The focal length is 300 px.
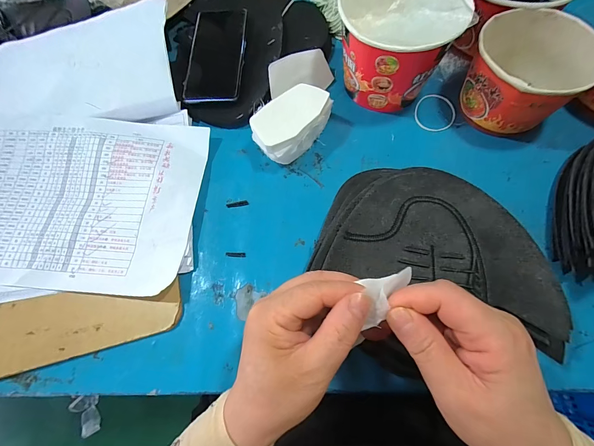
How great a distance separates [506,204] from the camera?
340 mm

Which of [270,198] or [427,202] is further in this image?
[270,198]

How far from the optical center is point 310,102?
0.345 metres

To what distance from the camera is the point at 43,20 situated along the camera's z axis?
448 millimetres

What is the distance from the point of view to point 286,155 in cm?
35.0

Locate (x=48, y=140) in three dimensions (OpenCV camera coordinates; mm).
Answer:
(-306, -101, 373)

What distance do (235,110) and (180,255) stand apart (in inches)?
7.59

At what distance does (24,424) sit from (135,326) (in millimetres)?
982

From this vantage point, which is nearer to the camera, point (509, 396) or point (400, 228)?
point (509, 396)

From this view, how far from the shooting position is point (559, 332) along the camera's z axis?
24.1 centimetres

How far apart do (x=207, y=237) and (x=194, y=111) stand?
0.558 ft

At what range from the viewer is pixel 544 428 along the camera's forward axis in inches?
6.23

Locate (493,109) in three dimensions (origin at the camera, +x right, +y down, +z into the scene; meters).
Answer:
(0.217, -0.126, 0.335)

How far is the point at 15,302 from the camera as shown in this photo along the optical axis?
12.67 inches

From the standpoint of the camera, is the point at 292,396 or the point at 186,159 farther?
the point at 186,159

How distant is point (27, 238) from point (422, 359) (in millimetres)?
413

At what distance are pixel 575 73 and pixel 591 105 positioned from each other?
2.63 inches

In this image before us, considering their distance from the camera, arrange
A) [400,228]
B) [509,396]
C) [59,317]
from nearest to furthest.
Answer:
[509,396] < [400,228] < [59,317]

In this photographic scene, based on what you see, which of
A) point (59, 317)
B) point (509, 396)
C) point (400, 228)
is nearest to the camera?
point (509, 396)

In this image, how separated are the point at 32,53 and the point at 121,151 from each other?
0.225 m

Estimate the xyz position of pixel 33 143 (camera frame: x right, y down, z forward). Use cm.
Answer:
(-32.5, -9.8, 37.5)

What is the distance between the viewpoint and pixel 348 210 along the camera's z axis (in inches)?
11.51

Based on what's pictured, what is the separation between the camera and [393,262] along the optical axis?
271mm
